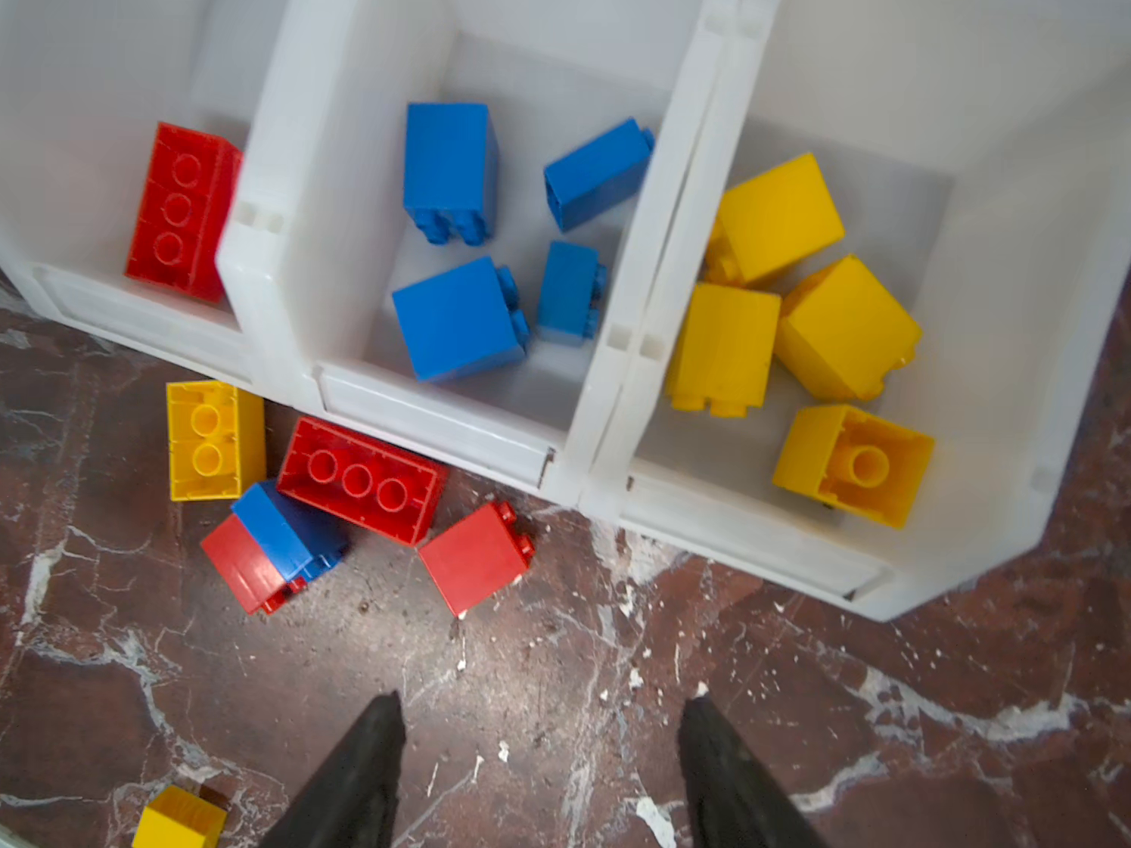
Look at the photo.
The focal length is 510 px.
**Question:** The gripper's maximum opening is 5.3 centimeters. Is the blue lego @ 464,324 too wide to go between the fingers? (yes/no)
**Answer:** No.

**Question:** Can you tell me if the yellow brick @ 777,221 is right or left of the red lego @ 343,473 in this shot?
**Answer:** right

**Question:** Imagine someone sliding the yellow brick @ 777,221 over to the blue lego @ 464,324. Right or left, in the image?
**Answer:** left

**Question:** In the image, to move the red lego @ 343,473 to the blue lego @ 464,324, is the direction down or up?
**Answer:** up

